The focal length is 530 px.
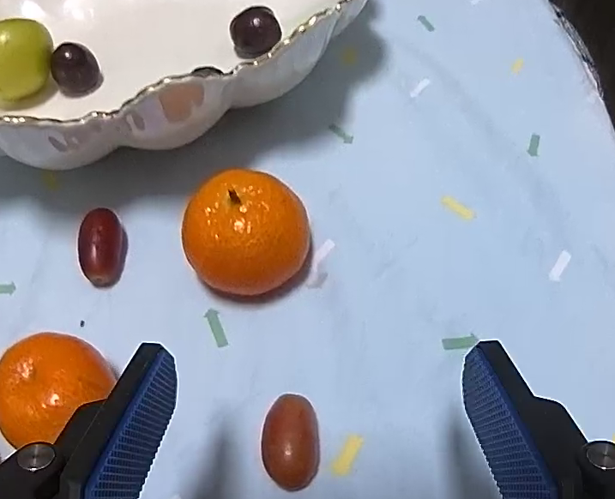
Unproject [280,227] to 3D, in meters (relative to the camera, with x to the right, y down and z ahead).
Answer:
(-0.009, -0.007, 0.182)

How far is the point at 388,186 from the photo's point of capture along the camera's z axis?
0.737 ft

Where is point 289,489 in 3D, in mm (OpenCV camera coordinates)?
(-6, 77, 157)

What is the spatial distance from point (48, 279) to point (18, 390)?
7.3 centimetres

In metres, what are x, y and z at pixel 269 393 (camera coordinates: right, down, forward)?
(-0.013, 0.049, 0.177)

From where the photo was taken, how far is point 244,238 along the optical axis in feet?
0.585

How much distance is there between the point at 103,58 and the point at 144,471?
26.1 centimetres

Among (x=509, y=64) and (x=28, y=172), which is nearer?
(x=28, y=172)

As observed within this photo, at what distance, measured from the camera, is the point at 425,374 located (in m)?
0.176

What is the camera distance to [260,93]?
0.701ft

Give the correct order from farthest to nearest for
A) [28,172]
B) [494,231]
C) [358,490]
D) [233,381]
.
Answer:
[28,172] → [494,231] → [233,381] → [358,490]

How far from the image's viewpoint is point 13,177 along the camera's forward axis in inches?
9.46

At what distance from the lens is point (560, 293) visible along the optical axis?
0.187 metres

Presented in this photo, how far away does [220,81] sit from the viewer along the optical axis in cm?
18.3

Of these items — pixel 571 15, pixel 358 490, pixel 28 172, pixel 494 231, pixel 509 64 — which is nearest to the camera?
pixel 358 490

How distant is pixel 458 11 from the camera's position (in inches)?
11.84

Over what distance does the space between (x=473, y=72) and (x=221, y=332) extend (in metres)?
0.189

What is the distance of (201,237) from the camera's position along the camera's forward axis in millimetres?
182

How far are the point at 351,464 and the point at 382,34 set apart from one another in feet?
0.768

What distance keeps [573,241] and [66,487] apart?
0.198 m

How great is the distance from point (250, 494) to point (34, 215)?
0.160 meters

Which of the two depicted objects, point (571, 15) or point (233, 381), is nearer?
point (233, 381)

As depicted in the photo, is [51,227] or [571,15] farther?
[571,15]
